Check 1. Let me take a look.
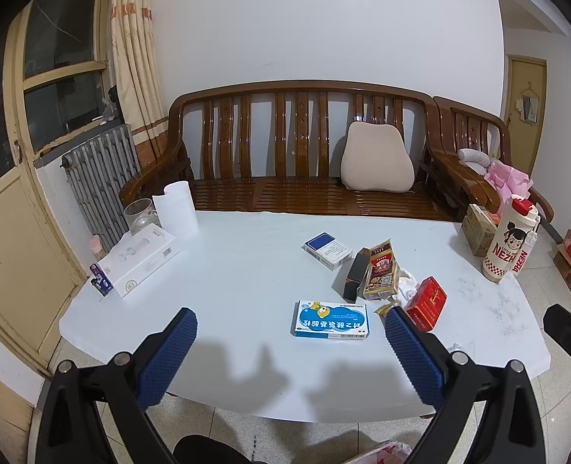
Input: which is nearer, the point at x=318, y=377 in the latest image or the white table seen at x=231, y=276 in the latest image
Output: the point at x=318, y=377 in the latest image
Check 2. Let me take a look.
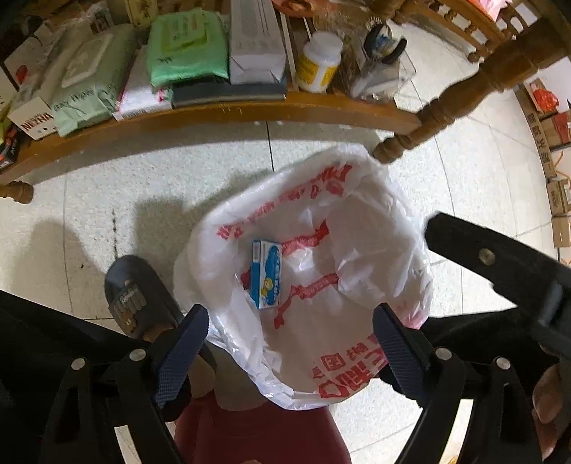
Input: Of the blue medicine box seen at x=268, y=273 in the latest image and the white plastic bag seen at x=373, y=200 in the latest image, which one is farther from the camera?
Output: the blue medicine box
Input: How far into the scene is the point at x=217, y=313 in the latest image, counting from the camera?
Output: 19 cm
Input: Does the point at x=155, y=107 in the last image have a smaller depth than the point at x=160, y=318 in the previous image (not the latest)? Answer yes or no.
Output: yes
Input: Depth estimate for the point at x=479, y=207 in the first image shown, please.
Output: 48 cm
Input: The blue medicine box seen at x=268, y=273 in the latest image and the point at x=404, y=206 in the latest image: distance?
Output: 24 cm
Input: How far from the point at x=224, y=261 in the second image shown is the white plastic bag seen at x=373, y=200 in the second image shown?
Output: 18 cm
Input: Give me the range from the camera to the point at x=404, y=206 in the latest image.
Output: 23 cm
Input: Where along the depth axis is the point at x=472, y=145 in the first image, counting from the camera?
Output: 113 cm
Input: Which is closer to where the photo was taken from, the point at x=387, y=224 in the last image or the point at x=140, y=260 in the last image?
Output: the point at x=387, y=224 in the last image
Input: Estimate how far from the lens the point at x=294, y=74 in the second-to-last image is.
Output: 117 cm
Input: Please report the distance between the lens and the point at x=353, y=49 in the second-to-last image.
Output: 103 cm
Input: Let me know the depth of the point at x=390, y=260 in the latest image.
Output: 27 cm
